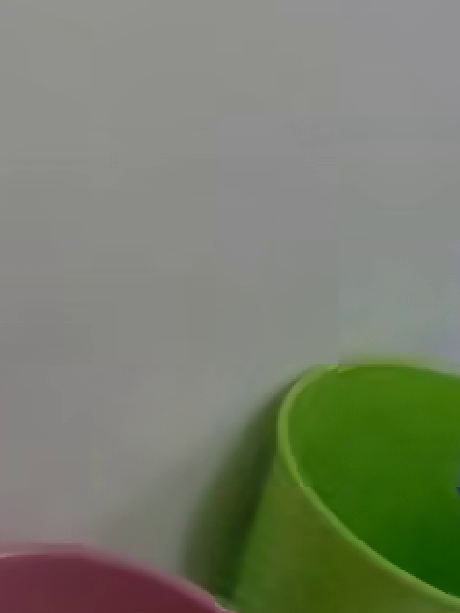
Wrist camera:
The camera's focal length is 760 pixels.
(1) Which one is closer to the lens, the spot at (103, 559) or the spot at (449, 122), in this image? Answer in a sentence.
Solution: The spot at (103, 559) is closer to the camera.
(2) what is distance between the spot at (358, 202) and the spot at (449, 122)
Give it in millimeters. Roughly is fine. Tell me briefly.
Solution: Best guess: 66 mm.
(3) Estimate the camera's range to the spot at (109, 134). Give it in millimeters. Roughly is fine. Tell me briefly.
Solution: About 231 mm from the camera.
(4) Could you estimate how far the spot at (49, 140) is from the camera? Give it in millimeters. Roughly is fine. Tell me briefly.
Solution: 216 mm from the camera.
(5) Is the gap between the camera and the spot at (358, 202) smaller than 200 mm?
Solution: No
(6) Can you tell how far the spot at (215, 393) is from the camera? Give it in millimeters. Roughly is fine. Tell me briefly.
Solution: Roughly 342 mm from the viewpoint.
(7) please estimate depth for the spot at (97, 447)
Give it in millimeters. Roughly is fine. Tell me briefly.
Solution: Close to 301 mm.
